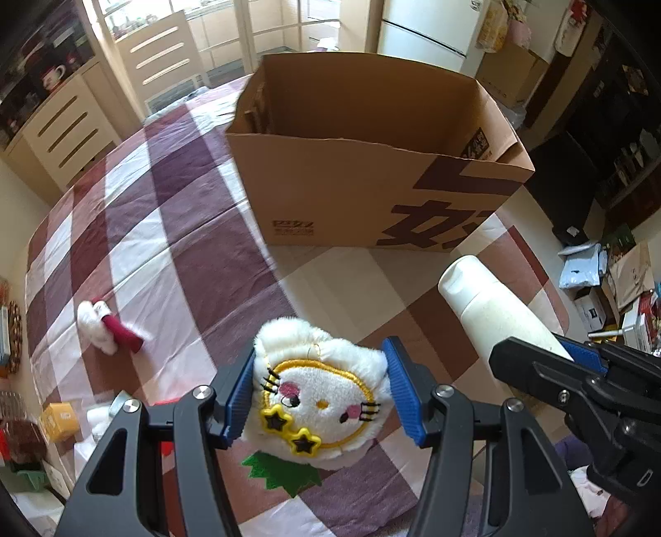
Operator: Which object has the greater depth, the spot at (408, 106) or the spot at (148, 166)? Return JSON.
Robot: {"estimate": "spot at (148, 166)"}
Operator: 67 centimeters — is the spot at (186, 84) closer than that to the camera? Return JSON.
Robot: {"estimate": false}
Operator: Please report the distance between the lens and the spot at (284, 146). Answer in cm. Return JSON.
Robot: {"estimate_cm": 13.6}
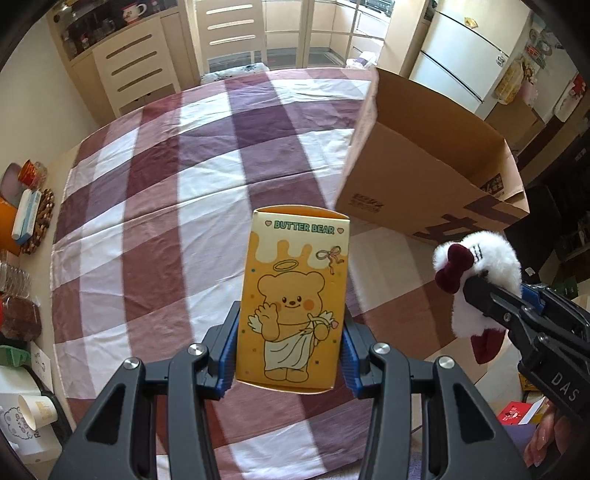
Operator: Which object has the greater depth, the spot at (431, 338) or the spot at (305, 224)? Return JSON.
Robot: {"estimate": "spot at (431, 338)"}
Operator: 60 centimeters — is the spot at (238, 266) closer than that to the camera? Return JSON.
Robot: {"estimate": true}
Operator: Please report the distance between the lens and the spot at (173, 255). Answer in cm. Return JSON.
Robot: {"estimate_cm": 28.4}
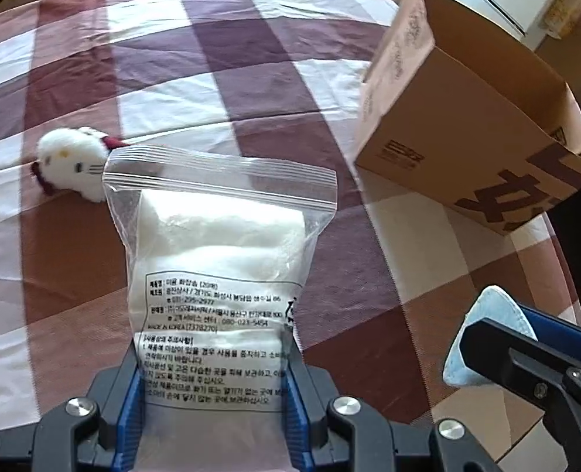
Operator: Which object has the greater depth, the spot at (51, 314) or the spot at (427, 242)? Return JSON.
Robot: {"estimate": "spot at (427, 242)"}
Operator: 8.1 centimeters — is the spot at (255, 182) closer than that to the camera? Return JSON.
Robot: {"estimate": false}
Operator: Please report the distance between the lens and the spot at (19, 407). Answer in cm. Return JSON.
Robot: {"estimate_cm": 19.3}
